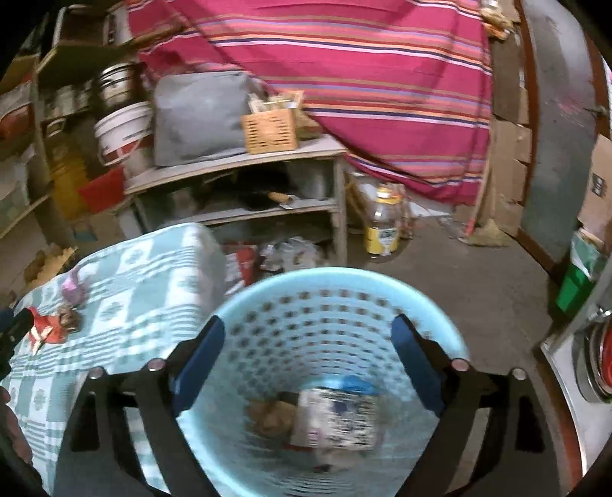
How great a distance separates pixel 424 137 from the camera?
948 millimetres

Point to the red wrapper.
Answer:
(48, 329)

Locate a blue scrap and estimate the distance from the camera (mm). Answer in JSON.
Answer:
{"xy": [356, 384], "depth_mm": 317}

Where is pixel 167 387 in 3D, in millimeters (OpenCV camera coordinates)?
(-48, 47, 60)

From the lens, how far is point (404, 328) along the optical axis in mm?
98

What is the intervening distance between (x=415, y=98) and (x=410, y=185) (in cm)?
46.1

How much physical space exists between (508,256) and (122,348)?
1.567 metres

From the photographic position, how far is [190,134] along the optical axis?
0.673 meters

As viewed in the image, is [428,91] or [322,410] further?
[428,91]

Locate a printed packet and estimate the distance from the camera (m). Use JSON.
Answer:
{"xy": [339, 419], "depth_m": 0.249}

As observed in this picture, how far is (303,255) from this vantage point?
946 millimetres

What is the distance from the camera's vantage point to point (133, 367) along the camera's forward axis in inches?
7.38

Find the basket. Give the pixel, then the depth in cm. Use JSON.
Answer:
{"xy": [344, 291], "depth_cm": 27.4}

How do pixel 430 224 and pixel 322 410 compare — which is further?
pixel 430 224

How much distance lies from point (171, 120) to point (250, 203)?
1.449 feet

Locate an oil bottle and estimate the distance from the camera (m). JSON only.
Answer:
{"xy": [384, 226], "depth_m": 0.979}

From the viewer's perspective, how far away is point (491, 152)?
3.200ft

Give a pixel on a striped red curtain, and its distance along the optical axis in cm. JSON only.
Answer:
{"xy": [363, 77], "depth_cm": 78.3}

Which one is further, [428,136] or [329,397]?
[428,136]

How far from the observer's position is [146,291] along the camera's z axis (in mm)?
294

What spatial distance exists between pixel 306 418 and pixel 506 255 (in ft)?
4.452

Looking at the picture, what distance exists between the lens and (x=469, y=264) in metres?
0.973

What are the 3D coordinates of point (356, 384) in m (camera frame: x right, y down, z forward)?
(0.077, 0.207, 0.317)
